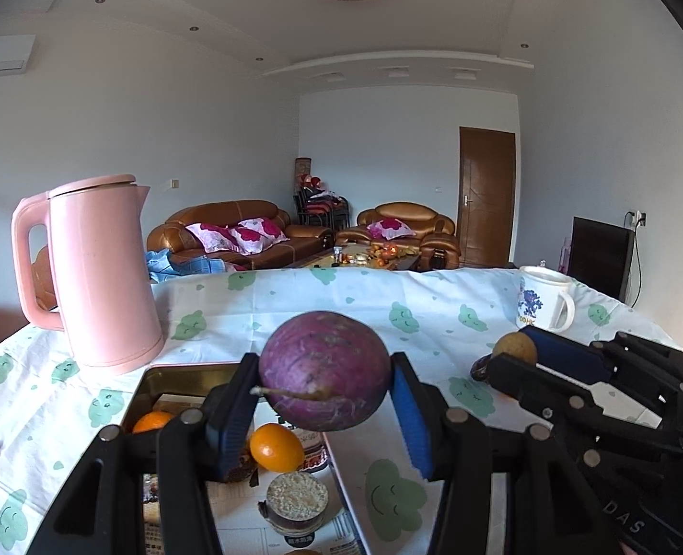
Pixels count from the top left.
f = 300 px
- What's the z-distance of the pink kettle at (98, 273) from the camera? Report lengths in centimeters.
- ~24 centimeters
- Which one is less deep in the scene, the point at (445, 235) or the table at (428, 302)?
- the table at (428, 302)
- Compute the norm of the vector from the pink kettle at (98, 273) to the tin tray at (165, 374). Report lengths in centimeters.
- ~14 centimeters
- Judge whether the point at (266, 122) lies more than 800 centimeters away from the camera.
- no
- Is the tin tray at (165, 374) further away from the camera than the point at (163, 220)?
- no
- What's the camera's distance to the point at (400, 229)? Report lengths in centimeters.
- ~352 centimeters
